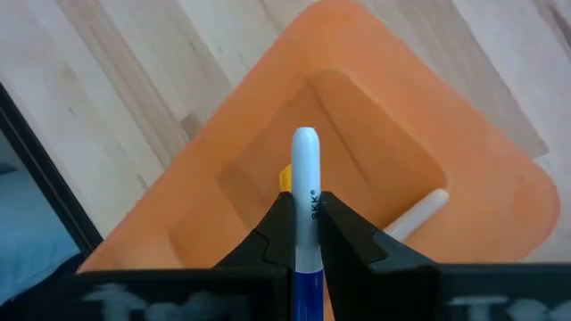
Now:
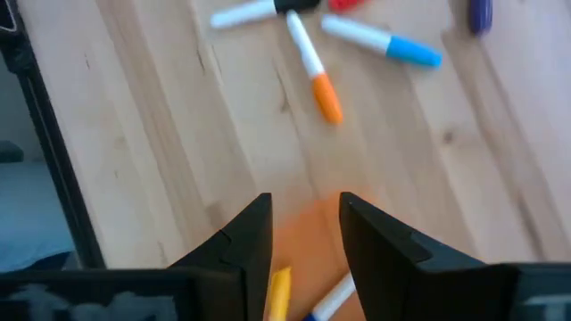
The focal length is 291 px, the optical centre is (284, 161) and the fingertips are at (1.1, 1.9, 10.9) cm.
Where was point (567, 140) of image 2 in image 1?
out of view
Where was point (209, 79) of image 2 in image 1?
out of view
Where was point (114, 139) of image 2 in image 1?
[58, 69]
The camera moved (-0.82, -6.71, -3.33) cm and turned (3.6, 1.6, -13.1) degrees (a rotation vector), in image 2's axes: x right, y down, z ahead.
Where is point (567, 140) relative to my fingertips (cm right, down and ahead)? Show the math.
Same point in image 1: out of view, so can't triangulate
Estimated depth ≈ 19.7 cm
Right of the camera ≈ 19.4 cm
Down from the camera ≈ -1.4 cm
Offset = (right, down, depth) - fingertips = (19.4, -1.4, 19.7) - (1.1, 1.9, 10.9) = (18.3, -3.3, 8.8) cm
Is that point where the fingertips would close? no
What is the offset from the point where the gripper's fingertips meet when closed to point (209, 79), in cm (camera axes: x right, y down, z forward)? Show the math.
Same point in image 1: out of view, so can't triangulate
Estimated depth ≈ 22.4 cm
Right of the camera = (x - centre x) · depth / focal length = (209 - 284) · 22.4 / 291 = -5.8 cm
Down from the camera = (y - centre y) · depth / focal length = (79 - 161) · 22.4 / 291 = -6.3 cm
Offset = (right, down, depth) - fingertips = (-5.8, -6.3, 22.4) - (1.1, 1.9, 10.9) = (-6.9, -8.2, 11.5) cm
Is that point where the fingertips would close? no
